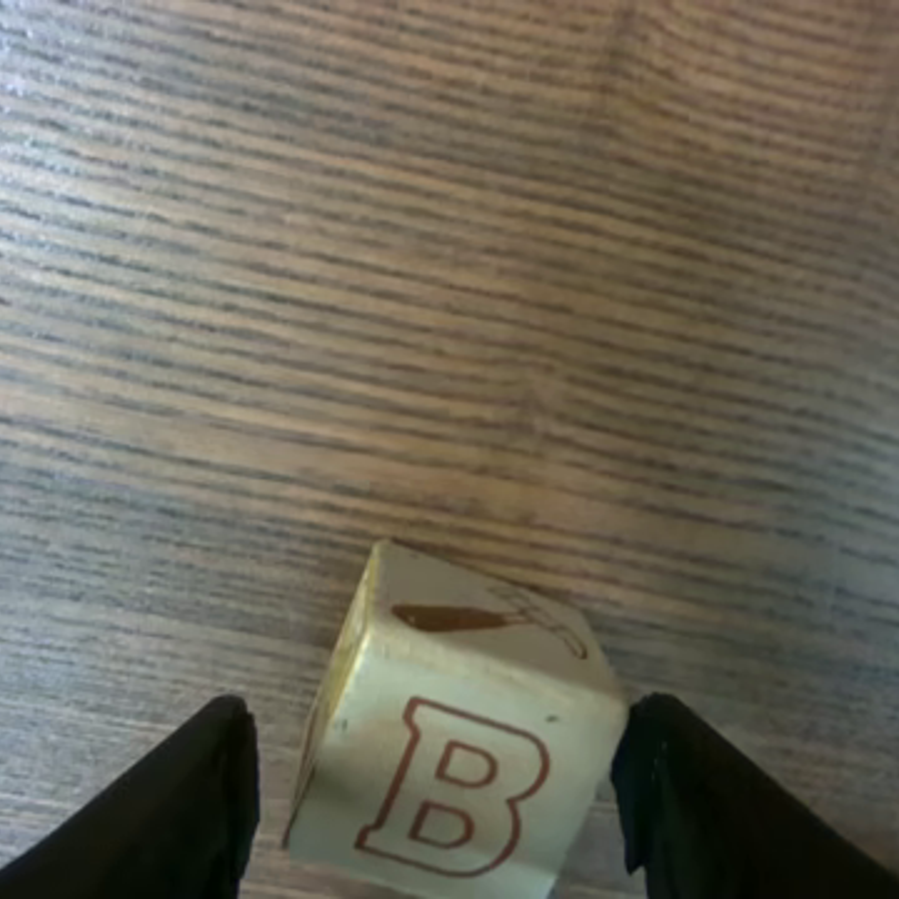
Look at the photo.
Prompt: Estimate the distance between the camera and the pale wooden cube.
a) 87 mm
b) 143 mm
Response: a

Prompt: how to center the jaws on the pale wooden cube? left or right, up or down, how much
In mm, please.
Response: Right 3 mm / up 8 mm

